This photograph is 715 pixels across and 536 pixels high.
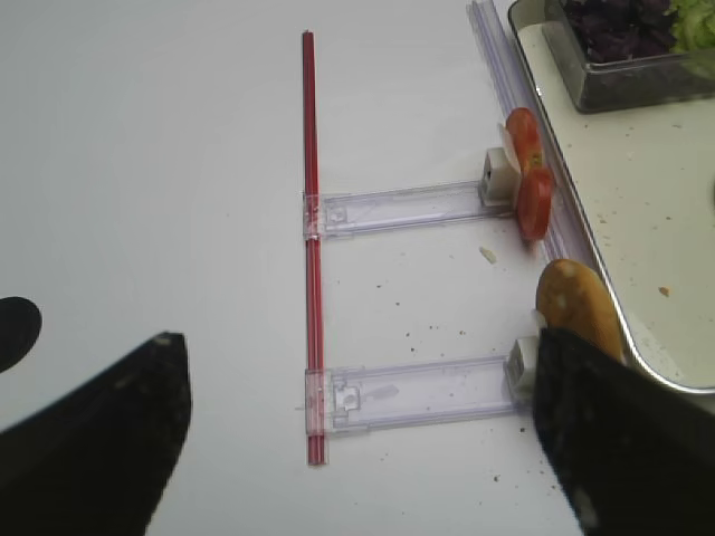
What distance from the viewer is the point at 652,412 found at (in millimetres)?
81

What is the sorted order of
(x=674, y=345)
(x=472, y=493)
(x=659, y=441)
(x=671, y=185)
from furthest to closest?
(x=671, y=185) > (x=674, y=345) > (x=472, y=493) > (x=659, y=441)

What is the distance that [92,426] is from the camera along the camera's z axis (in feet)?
0.27

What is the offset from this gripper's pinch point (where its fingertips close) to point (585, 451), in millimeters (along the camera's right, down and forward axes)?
(39, 9, -24)

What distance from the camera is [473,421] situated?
317mm

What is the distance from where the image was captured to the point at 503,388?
0.33 m

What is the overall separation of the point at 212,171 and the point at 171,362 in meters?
0.36

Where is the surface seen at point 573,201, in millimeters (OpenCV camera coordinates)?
(147, -28, 375)

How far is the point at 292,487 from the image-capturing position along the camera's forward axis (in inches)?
12.16

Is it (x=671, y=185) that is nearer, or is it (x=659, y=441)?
(x=659, y=441)

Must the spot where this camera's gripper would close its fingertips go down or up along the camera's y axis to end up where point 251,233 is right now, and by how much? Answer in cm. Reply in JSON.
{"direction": "up", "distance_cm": 3.4}

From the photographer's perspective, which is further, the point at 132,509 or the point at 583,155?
the point at 583,155

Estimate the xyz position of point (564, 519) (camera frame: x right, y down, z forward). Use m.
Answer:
(0.107, 0.144, 0.286)

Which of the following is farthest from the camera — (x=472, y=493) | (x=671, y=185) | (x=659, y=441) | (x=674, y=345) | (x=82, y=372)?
(x=671, y=185)

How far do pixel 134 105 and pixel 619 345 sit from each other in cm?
44.4

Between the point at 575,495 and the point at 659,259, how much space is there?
0.996 feet

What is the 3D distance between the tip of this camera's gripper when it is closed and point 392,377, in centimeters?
22.3

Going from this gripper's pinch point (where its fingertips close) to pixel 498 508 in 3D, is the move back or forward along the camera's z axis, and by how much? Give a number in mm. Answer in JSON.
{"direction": "forward", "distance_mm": 171}

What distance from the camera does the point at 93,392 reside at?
90 mm

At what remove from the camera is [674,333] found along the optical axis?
0.33m

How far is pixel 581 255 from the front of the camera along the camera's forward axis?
36.6 centimetres

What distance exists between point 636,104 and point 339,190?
0.24 m

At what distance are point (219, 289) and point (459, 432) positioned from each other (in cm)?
18.6

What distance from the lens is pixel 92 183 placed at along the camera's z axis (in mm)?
454

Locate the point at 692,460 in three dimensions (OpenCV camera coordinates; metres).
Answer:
(0.041, 0.027, 0.068)

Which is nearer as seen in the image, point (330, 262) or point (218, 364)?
point (218, 364)

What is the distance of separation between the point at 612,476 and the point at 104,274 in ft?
1.27
